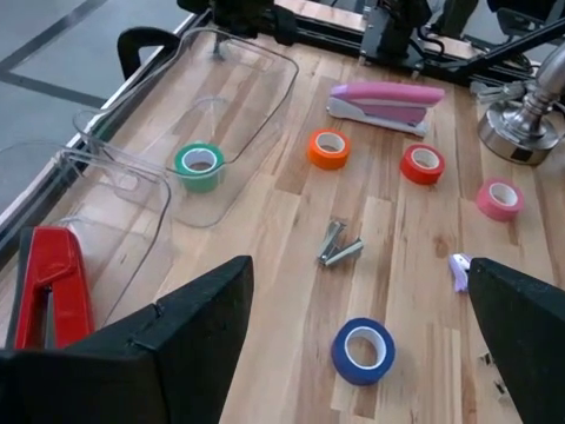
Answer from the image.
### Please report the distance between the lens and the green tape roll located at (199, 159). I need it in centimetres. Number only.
48.8

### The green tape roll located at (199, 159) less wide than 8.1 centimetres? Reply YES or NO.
YES

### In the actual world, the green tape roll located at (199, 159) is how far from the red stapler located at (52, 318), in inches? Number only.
9.4

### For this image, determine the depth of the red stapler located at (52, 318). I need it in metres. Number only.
0.327

